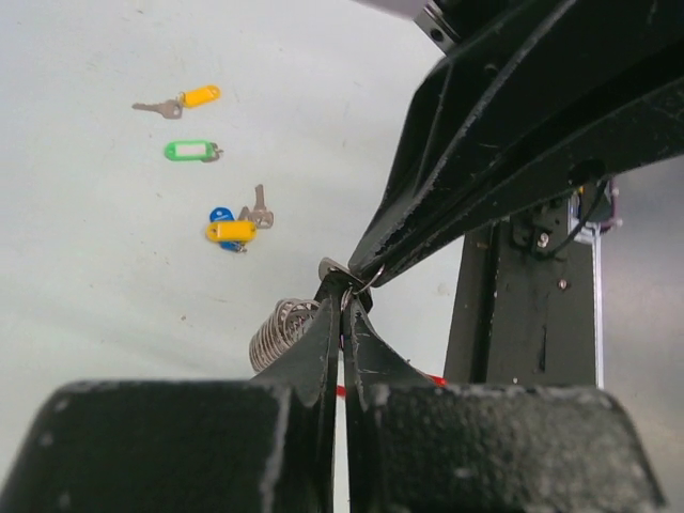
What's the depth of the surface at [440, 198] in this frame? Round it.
0.13 meters
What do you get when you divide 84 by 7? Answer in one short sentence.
Dividing 84 by 7 gives 12.
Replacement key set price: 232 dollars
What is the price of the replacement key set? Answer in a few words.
232 dollars
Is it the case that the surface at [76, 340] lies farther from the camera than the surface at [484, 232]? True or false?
false
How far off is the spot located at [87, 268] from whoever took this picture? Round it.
0.38 meters
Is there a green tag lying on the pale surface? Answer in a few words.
Yes, there is.
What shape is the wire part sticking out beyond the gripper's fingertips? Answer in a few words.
A coiled spiral
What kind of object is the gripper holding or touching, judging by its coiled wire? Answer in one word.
Whisk
